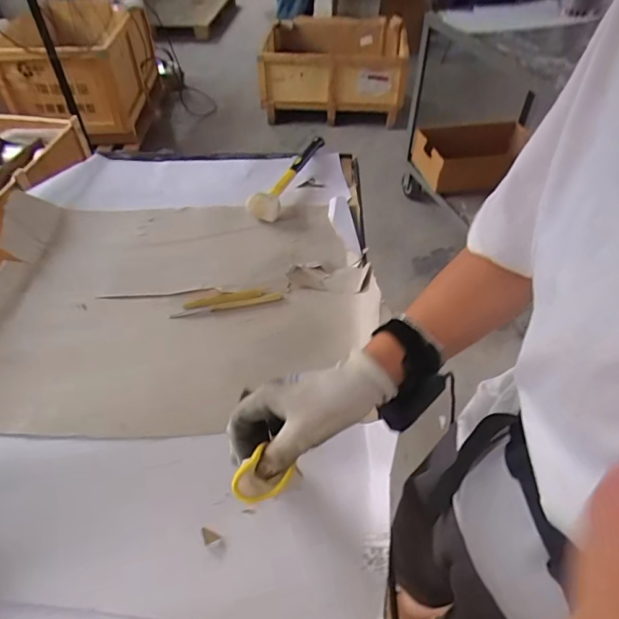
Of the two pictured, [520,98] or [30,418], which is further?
[520,98]

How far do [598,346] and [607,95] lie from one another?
14.2cm

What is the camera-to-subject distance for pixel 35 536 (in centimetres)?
50.8

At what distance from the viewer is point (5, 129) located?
80.17 inches

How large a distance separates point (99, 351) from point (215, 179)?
0.512 meters

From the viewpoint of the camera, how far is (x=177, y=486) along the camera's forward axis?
551mm

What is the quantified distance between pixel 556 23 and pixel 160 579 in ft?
8.048

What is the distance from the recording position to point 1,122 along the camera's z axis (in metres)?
2.018

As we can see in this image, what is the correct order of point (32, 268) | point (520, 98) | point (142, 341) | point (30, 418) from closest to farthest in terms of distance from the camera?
point (30, 418) → point (142, 341) → point (32, 268) → point (520, 98)

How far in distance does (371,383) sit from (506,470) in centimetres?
12.8

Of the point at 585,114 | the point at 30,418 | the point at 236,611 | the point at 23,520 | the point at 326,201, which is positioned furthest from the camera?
the point at 326,201

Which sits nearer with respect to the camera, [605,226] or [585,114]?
[605,226]

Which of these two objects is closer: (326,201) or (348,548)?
(348,548)

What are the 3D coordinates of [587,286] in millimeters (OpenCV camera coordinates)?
(154, -13, 258)

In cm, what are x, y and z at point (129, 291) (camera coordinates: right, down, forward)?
(-30.6, -3.1, 77.8)

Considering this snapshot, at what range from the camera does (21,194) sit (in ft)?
2.873

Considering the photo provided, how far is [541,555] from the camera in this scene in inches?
13.14

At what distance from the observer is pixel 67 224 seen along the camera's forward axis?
0.905 metres

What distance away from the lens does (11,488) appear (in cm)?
53.8

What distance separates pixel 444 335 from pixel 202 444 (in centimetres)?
35.1

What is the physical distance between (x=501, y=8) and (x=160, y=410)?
91.79 inches

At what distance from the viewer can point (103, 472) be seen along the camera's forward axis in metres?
0.553

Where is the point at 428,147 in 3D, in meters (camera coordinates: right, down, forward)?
(0.572, -0.781, 2.226)
